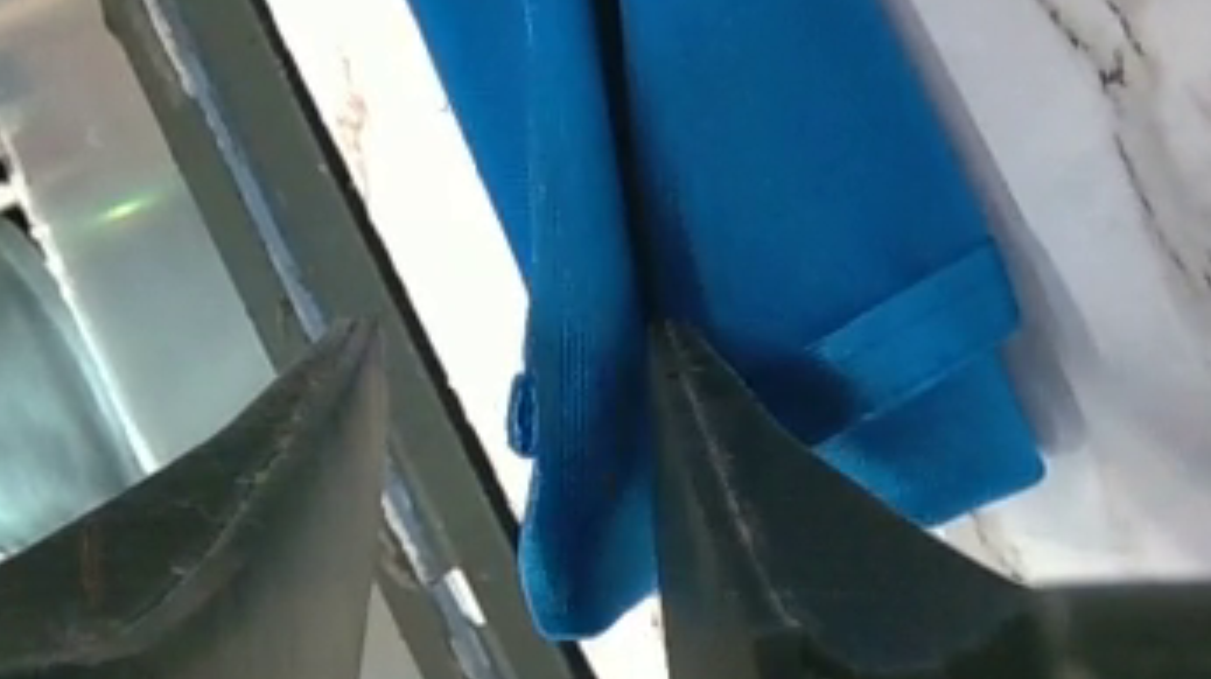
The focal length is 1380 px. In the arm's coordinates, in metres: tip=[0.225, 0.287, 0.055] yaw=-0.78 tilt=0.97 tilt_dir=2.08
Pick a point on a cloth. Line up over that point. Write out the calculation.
Cloth: at (687, 96)
Going straight down, the gripper lands at: (572, 324)
Gap right in the image: about 0.004 m
Gap up in the image: about 0.028 m
Image right, in the arm's axes = (cos(yaw), sin(yaw)) = (cos(-0.78), sin(-0.78)) = (0.711, -0.703)
Image up, in the arm's axes = (-sin(yaw), cos(yaw)) = (0.703, 0.711)
Move = gap right * image right + gap up * image up = 0.004 * (0.711, -0.703) + 0.028 * (0.703, 0.711) = (0.023, 0.017) m
Target = tip + move = (0.225, 0.287) + (0.023, 0.017) = (0.248, 0.304) m
Length of the move = sqrt(0.023^2 + 0.017^2) = 0.029 m
Lined up before the move (within 0.02 m)? 0.029 >= 0.02, so no
